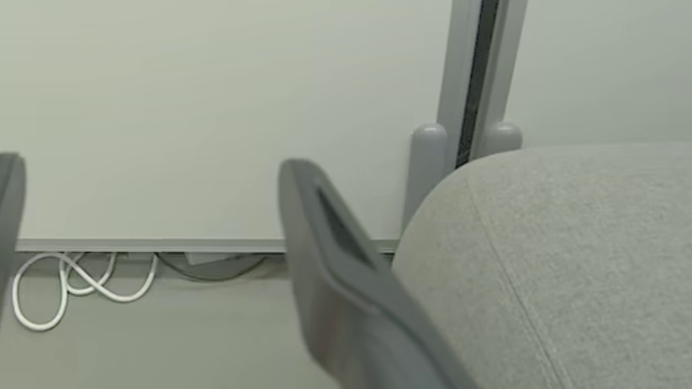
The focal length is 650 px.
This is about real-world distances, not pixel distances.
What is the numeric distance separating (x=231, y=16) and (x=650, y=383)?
51.7cm

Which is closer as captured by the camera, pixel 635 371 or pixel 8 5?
pixel 635 371

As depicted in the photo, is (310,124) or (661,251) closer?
(661,251)

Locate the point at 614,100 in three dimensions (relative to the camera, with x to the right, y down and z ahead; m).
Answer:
(0.288, -0.106, 0.814)

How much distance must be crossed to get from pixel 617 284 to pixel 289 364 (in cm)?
47.6

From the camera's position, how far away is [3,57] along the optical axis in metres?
0.664

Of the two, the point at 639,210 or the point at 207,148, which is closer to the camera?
the point at 639,210

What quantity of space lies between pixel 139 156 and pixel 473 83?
398 millimetres

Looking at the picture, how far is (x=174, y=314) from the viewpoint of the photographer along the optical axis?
2.712 ft

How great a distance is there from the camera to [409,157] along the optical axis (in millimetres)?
816

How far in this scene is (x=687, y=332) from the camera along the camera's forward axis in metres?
0.346

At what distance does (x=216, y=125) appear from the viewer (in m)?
0.753

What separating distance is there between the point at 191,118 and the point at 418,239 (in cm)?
34.3

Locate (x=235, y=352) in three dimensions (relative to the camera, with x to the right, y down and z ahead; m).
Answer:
(-0.133, 0.191, 0.786)

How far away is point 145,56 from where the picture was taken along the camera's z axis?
69.4cm

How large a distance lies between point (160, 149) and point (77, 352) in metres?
0.269

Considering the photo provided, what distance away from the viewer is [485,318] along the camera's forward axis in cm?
40.1

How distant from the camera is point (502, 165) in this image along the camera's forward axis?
51.7 cm

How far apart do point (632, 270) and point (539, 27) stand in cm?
43.0

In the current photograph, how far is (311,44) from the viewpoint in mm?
721

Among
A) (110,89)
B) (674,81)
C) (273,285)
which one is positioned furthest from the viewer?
(273,285)

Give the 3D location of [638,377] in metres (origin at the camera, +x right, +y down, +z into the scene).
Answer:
(0.123, 0.079, 0.330)

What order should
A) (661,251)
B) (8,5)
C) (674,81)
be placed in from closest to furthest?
(661,251), (8,5), (674,81)
